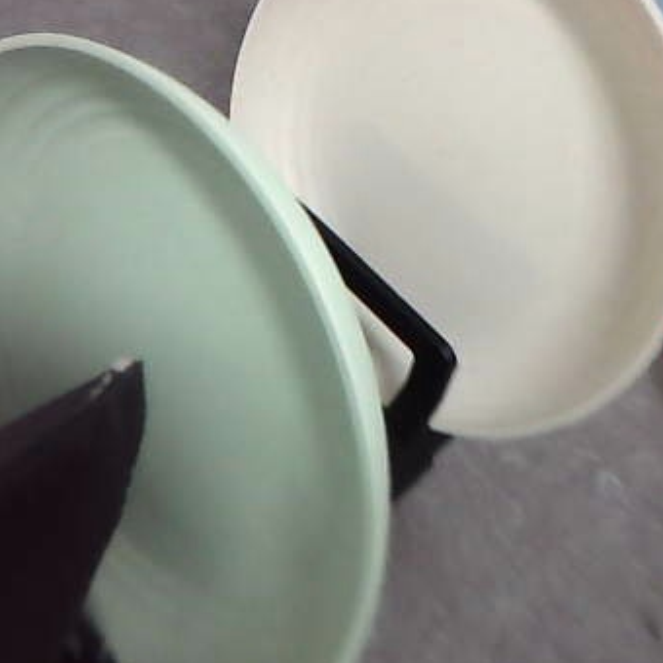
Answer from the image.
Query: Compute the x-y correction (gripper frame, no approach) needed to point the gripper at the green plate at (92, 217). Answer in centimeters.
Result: 10.7 to the left / 2.5 down
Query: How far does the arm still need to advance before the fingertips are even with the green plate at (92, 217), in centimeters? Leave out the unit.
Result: 13.4
